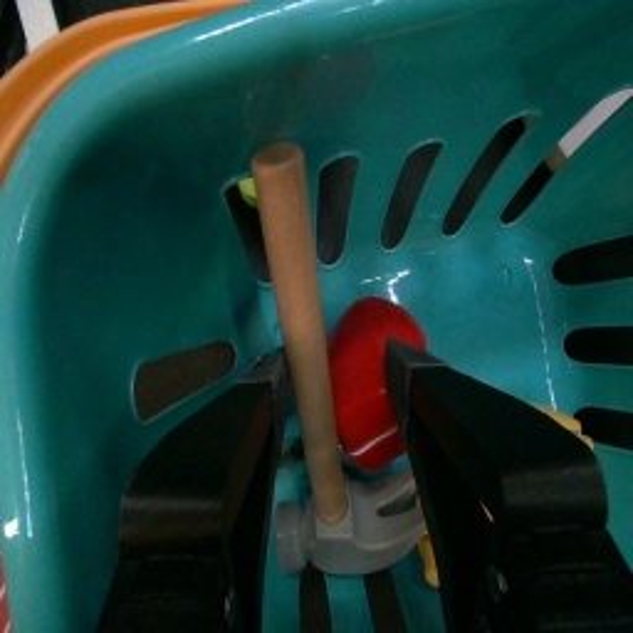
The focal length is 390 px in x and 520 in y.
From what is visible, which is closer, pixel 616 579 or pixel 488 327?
pixel 616 579

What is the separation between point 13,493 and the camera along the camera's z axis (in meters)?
0.071

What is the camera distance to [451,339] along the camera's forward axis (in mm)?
199

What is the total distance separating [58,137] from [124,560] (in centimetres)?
6.1

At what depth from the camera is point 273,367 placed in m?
0.124

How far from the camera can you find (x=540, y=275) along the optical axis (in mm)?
202

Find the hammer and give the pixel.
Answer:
[310,372]

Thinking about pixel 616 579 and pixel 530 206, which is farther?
pixel 530 206

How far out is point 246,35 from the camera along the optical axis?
0.251 ft

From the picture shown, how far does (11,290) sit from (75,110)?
0.028 metres

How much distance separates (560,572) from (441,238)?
14.4 cm

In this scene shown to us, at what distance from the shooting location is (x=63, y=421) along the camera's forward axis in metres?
0.081

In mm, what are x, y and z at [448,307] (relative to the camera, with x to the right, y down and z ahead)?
(67, -3, 199)

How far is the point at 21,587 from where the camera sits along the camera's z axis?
0.228 ft

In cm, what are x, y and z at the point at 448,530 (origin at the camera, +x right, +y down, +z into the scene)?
(3.5, 4.4, 10.4)

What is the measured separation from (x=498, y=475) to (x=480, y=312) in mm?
140

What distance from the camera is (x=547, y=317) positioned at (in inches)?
7.95

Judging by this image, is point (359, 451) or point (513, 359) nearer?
point (359, 451)
